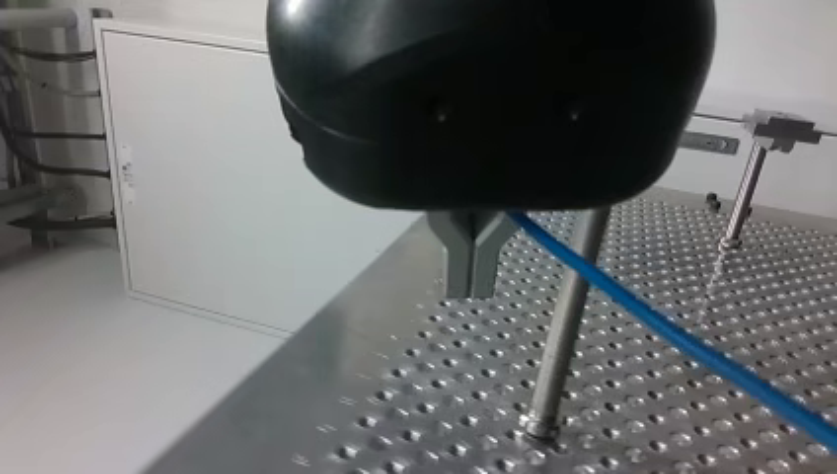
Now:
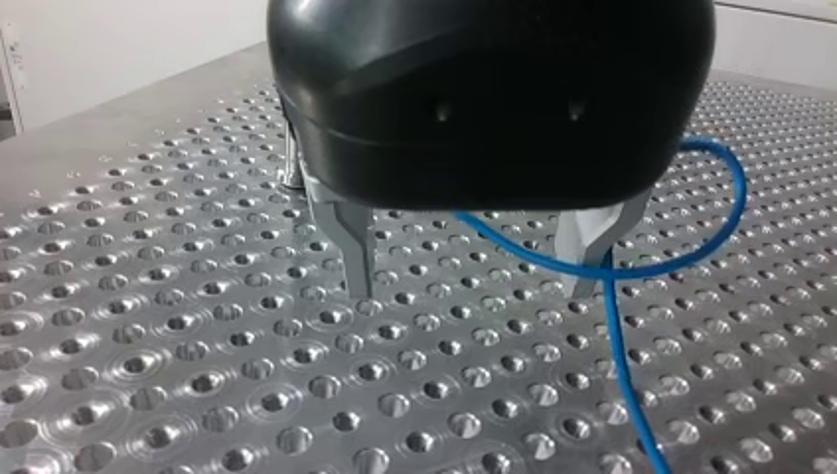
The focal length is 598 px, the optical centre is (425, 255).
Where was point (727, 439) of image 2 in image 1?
out of view
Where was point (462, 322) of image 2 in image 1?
out of view
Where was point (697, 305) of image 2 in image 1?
out of view
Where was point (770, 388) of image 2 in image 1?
out of view
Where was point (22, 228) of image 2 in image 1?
out of view
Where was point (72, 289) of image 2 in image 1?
out of view
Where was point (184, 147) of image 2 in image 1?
[414, 379]
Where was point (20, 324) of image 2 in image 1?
out of view
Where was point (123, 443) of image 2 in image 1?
out of view
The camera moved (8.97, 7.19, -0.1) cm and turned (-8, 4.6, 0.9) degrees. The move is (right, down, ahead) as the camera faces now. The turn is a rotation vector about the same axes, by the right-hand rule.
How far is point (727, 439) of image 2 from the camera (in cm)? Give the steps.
Match in image 1: out of view, so can't triangulate
Depth ≈ 17.1 cm
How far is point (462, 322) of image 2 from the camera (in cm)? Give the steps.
Match in image 1: out of view, so can't triangulate
Depth ≈ 20.1 cm
